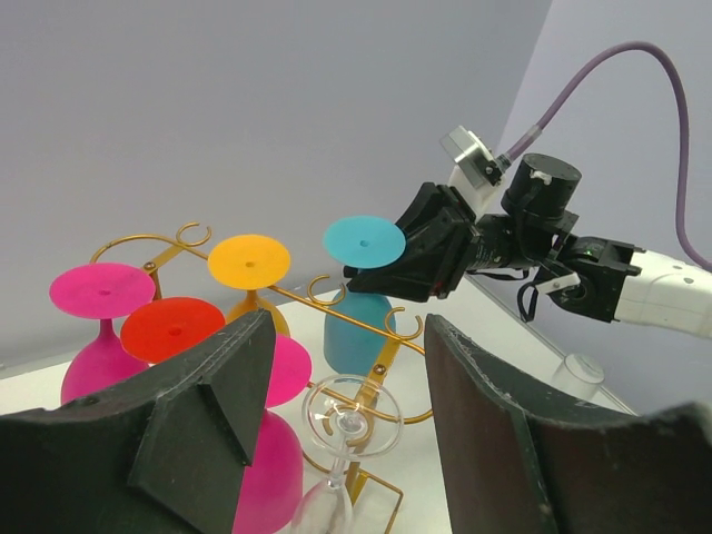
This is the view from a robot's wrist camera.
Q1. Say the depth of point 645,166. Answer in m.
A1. Close to 0.758 m.

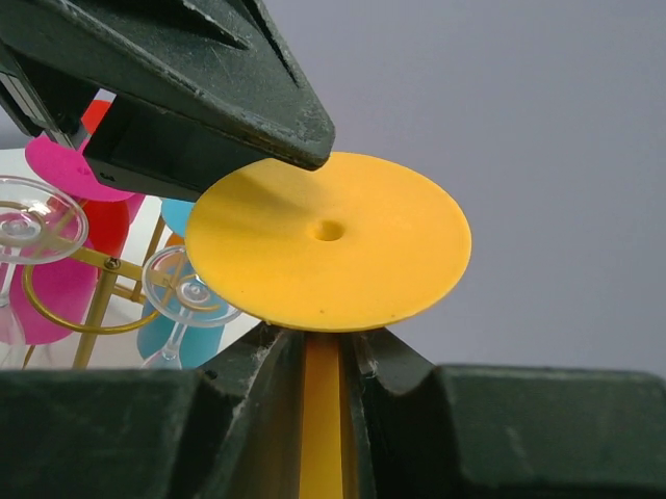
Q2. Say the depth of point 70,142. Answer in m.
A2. Close to 0.129 m.

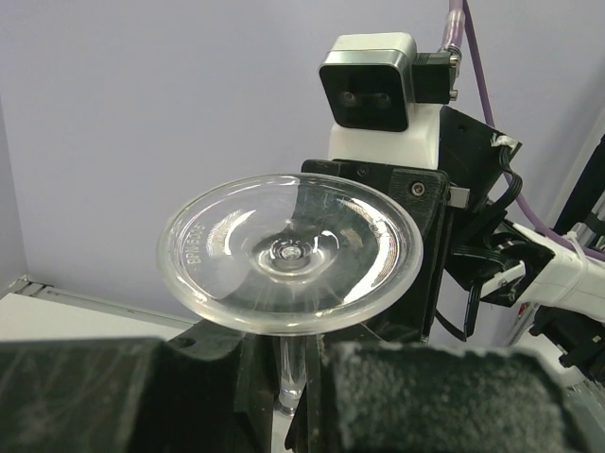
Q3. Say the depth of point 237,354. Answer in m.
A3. Close to 0.064 m.

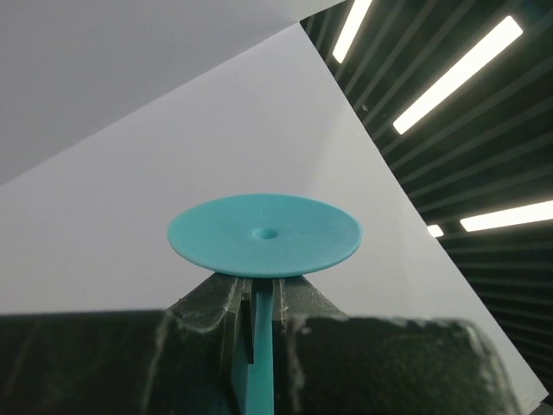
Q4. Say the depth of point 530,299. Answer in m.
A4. Close to 2.514 m.

